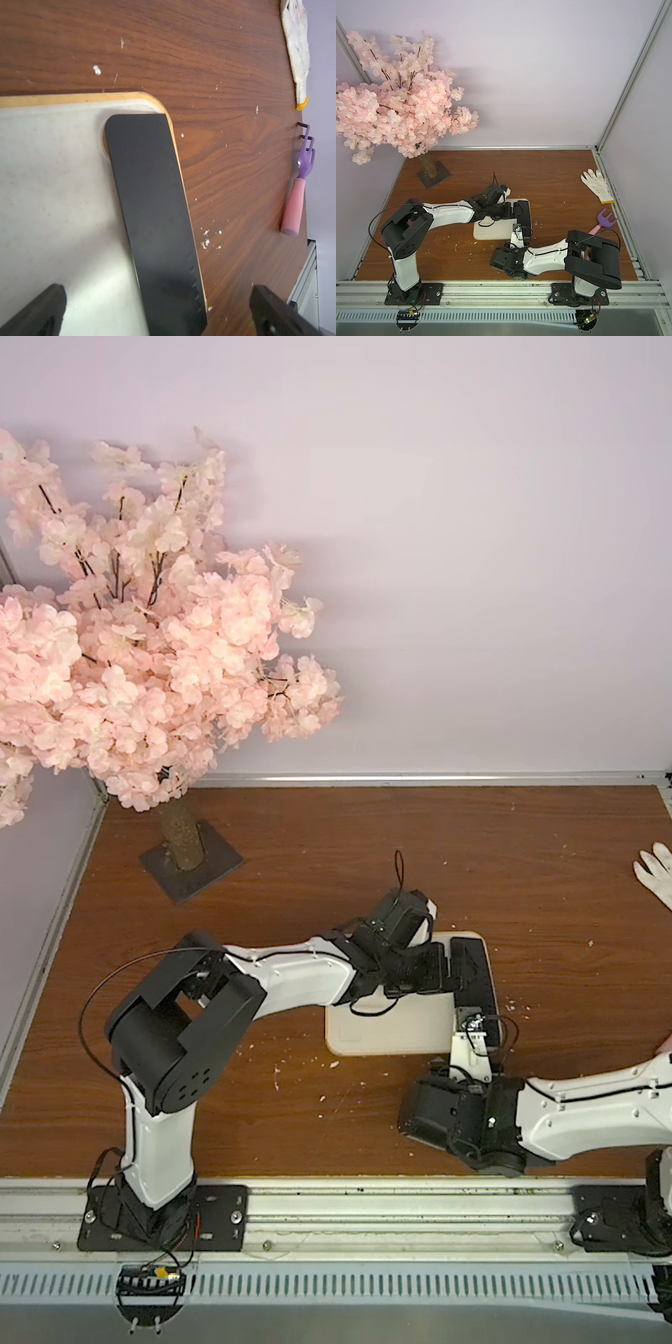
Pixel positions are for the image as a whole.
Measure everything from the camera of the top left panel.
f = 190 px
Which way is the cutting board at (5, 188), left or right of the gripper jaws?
left

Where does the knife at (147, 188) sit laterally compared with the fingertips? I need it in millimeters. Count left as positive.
7

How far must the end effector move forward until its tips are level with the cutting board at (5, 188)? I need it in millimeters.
10

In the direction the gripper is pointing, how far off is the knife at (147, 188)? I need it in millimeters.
53

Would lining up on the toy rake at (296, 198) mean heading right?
yes

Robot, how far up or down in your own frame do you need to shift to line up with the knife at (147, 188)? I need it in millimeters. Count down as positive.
-21

